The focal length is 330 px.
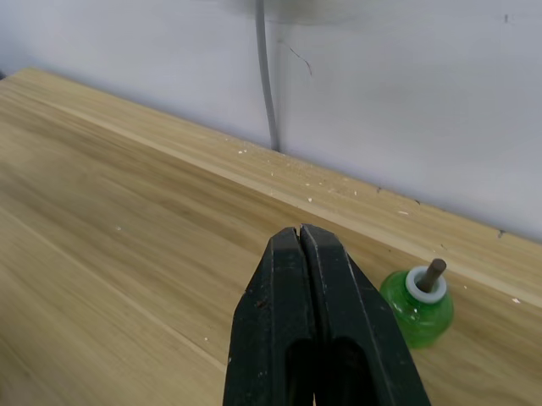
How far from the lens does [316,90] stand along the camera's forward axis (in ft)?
0.868

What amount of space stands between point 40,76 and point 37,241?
348mm

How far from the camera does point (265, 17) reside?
241 millimetres

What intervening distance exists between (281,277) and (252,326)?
0.041 ft

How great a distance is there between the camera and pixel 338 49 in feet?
0.750

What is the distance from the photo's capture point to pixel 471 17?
17.4cm

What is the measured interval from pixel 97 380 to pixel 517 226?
0.323m

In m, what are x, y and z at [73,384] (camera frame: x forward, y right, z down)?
(0.217, -0.131, 0.122)

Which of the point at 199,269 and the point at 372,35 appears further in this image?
the point at 199,269

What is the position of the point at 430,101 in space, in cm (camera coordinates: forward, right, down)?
(22.0, 10.7, -6.6)

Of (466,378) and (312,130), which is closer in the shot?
(466,378)

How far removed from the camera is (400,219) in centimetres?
27.6

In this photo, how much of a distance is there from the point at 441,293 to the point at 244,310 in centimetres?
15.3

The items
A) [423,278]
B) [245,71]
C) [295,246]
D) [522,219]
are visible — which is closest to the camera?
[295,246]

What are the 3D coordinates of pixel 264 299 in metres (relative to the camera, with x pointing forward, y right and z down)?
(0.067, -0.001, 0.020)

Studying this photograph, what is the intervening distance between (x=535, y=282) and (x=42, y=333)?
359mm

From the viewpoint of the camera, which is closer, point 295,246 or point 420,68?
point 295,246

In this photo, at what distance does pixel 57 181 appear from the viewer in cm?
34.6

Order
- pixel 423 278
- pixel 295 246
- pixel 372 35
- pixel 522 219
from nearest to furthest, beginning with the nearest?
pixel 295 246 < pixel 423 278 < pixel 372 35 < pixel 522 219

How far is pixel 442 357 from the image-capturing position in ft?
0.672

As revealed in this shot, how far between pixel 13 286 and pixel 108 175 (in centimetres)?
12.9

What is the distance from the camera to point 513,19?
165mm

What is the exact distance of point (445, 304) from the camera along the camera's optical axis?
188 mm
